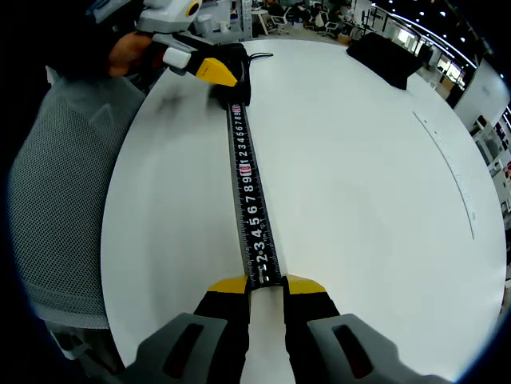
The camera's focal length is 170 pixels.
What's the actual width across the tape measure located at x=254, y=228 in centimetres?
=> Just about 2.4 cm.
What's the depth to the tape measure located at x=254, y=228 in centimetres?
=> I'd estimate 13.3 cm.
